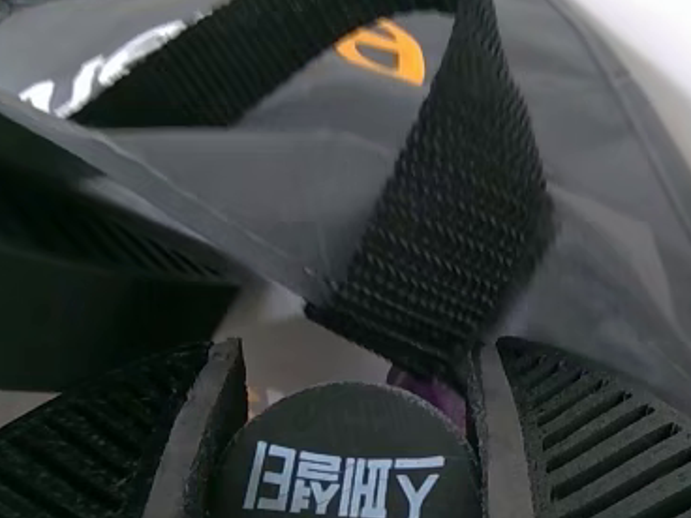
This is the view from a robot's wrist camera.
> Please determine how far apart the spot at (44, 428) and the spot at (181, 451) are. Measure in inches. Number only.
0.7
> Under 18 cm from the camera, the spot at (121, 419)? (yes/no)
yes
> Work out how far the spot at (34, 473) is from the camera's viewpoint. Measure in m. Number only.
0.086
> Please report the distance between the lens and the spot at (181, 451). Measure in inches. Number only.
3.6
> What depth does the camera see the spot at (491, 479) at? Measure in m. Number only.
0.082
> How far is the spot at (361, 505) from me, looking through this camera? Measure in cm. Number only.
9.2
